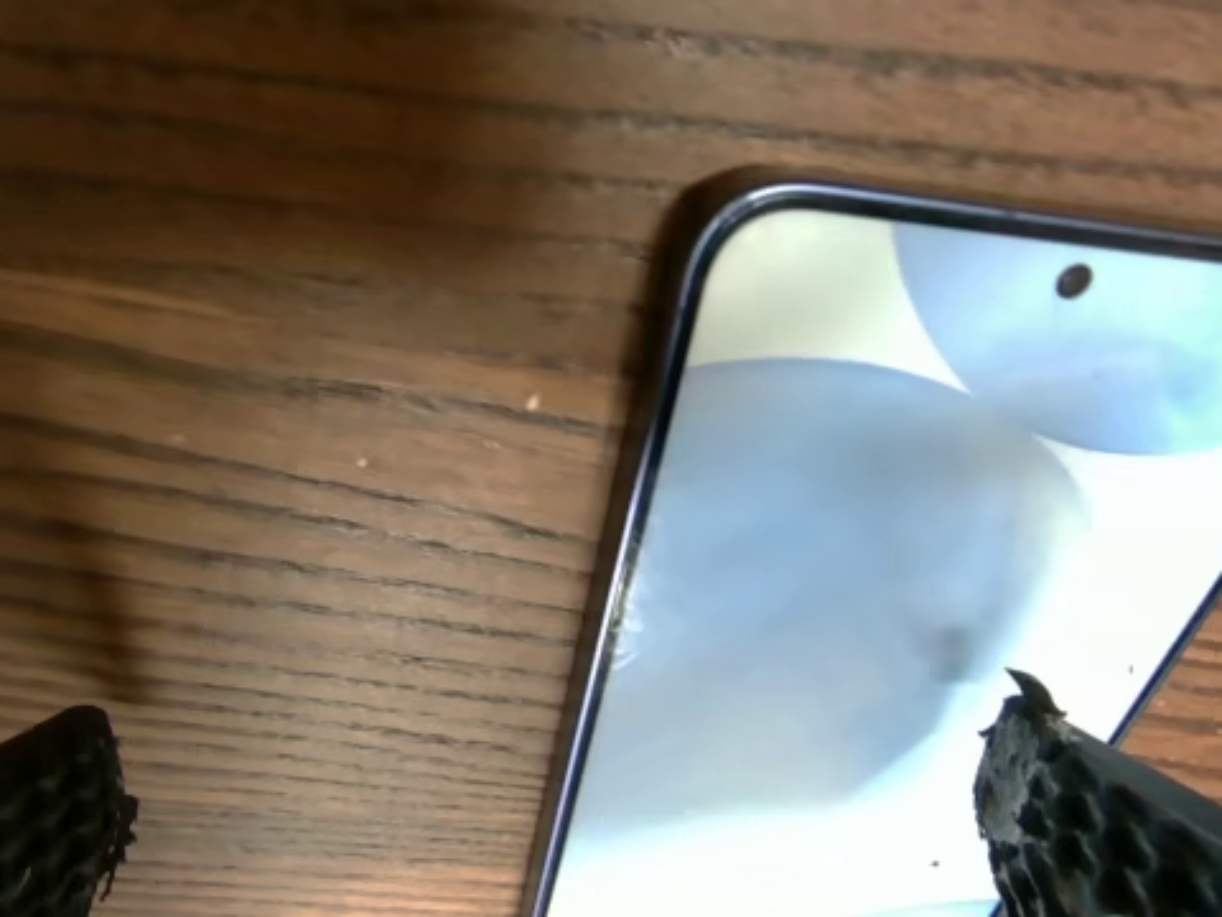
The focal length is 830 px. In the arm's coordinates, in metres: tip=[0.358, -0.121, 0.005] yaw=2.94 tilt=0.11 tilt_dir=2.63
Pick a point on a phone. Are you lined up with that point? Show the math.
Phone: pixel (983, 429)
Spot straight below the gripper: (506, 674)
Gap right in the picture ≈ 0.052 m
Gap up in the picture ≈ 0.035 m
Picture right, in the arm's axes = (cos(yaw), sin(yaw)) = (cos(2.94), sin(2.94)) = (-0.980, 0.200)
Picture up, in the arm's axes = (-sin(yaw), cos(yaw)) = (-0.200, -0.980)
Move = gap right · picture right + gap up · picture up = 0.052 · (-0.980, 0.200) + 0.035 · (-0.200, -0.980) = (-0.058, -0.024) m
Target = tip + move = (0.358, -0.121) + (-0.058, -0.024) = (0.300, -0.145) m
Length of the move = √((-0.058)² + (-0.024)²) = 0.063 m
Lined up (within 0.02 m)? 0.063 ≥ 0.02, so no
